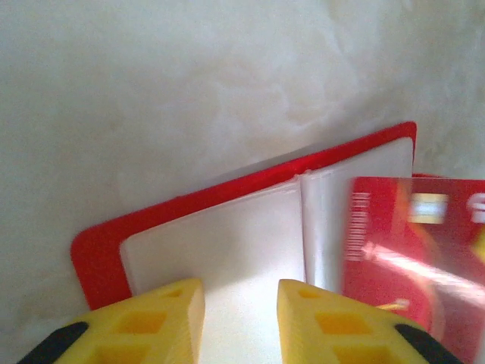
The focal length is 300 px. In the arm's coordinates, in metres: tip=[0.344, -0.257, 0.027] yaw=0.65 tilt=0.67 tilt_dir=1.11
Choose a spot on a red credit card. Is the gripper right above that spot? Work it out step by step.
Red credit card: at (409, 251)
Spot straight below the gripper: (222, 280)
Error right in the picture: about 0.058 m
Error up in the picture: about 0.009 m
Picture right, in the arm's axes = (cos(yaw), sin(yaw)) = (cos(0.65), sin(0.65)) = (0.796, 0.605)
Picture up, in the arm's axes = (-sin(yaw), cos(yaw)) = (-0.605, 0.796)
Move = error right * picture right + error up * picture up = 0.058 * (0.796, 0.605) + 0.009 * (-0.605, 0.796) = (0.041, 0.042) m
Target = tip + move = (0.344, -0.257) + (0.041, 0.042) = (0.385, -0.215) m
Length of the move = sqrt(0.041^2 + 0.042^2) = 0.059 m
Lined up (within 0.02 m)? 0.059 >= 0.02, so no
